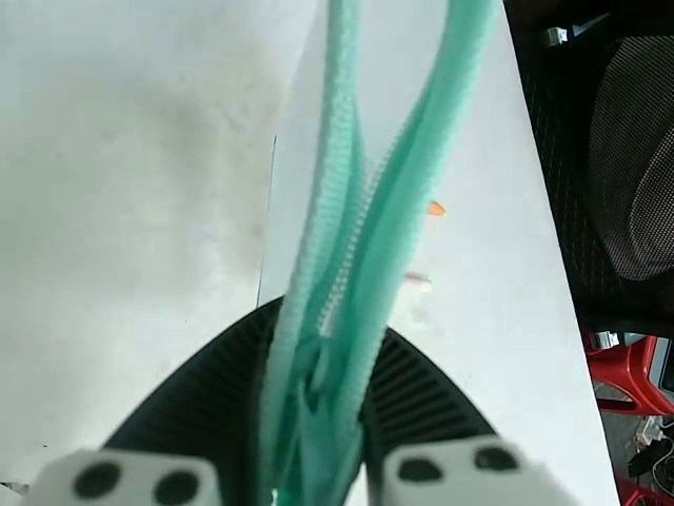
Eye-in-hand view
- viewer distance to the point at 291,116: 14 inches
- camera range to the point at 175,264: 12 inches
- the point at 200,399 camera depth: 4 inches
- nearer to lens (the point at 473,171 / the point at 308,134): The point at 308,134
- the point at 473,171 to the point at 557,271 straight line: 5 inches
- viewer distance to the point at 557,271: 19 inches
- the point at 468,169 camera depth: 17 inches
